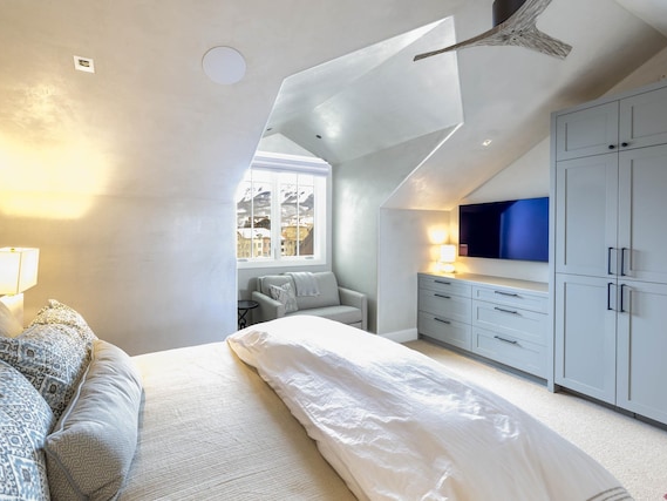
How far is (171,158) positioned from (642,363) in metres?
3.64

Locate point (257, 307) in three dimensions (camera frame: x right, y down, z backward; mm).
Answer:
(-885, 663, -4038)

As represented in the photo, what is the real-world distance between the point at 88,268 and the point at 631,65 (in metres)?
4.64

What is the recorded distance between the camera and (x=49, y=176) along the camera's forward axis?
2.51m

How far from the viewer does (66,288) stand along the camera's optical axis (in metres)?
2.68

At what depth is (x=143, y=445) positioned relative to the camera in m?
1.13

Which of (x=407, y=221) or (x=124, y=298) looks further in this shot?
(x=407, y=221)

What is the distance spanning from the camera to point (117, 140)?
2.40 metres

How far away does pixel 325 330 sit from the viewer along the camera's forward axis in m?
1.89

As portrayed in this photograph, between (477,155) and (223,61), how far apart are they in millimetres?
2610

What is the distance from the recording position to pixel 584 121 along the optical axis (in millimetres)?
2704

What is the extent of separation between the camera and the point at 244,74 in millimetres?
2182

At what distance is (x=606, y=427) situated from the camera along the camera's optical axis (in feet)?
7.99

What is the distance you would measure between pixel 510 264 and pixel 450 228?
0.89 m

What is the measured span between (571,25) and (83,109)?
324 cm

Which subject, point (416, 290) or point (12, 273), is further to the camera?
point (416, 290)

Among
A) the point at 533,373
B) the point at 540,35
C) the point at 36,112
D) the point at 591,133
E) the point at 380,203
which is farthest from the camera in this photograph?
the point at 380,203

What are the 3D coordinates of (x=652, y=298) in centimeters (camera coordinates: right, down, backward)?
(210, 32, -238)

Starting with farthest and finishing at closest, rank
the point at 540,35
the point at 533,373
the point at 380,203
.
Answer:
the point at 380,203
the point at 533,373
the point at 540,35

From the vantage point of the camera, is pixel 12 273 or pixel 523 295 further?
pixel 523 295

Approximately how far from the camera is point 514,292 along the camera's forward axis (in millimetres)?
3315

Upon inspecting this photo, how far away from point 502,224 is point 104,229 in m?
3.79

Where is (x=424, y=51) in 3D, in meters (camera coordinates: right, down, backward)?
(0.67, -1.46, -2.60)
